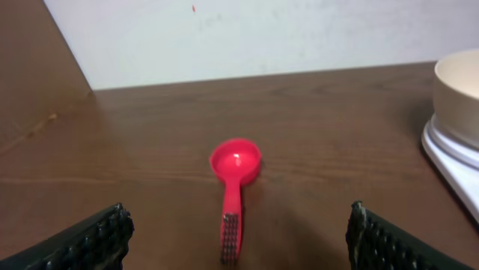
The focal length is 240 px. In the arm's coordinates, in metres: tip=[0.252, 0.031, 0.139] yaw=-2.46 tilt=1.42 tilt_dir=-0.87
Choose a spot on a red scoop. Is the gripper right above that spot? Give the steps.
Red scoop: pixel (235, 160)
Going straight down, the gripper lands: below the image
Offset right in the image ≈ -0.028 m
Offset up in the image ≈ 0.203 m
Image right, in the arm's axes = (cos(yaw), sin(yaw)) = (cos(-2.46), sin(-2.46)) = (-0.777, -0.630)
Image up, in the arm's axes = (-sin(yaw), cos(yaw)) = (0.630, -0.777)
Move = offset right × image right + offset up × image up = -0.028 × (-0.777, -0.630) + 0.203 × (0.630, -0.777) = (0.150, -0.140) m
Goal = tip + move = (0.252, 0.031) + (0.150, -0.140) = (0.402, -0.109) m
Length of the move = √(0.150² + (-0.140)²) = 0.205 m
Lined up (within 0.02 m)? 0.205 ≥ 0.02, so no
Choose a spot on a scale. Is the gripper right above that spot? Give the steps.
Scale: pixel (454, 157)
Going straight down, the gripper lands: below the image
Offset right in the image ≈ 0.221 m
Offset up in the image ≈ 0.145 m
Image right, in the arm's axes = (cos(yaw), sin(yaw)) = (cos(-2.46), sin(-2.46)) = (-0.777, -0.630)
Image up, in the arm's axes = (-sin(yaw), cos(yaw)) = (0.630, -0.777)
Move = offset right × image right + offset up × image up = 0.221 × (-0.777, -0.630) + 0.145 × (0.630, -0.777) = (-0.080, -0.252) m
Goal = tip + move = (0.252, 0.031) + (-0.080, -0.252) = (0.172, -0.221) m
Length of the move = √((-0.080)² + (-0.252)²) = 0.264 m
Lined up (within 0.02 m)? 0.264 ≥ 0.02, so no
